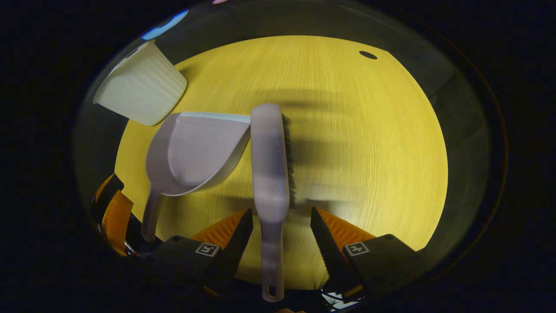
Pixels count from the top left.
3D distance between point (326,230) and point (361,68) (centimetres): 29.7
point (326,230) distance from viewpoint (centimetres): 9.8
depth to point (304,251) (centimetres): 14.4
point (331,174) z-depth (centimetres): 15.7
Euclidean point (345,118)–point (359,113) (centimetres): 2.8
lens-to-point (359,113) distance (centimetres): 16.2
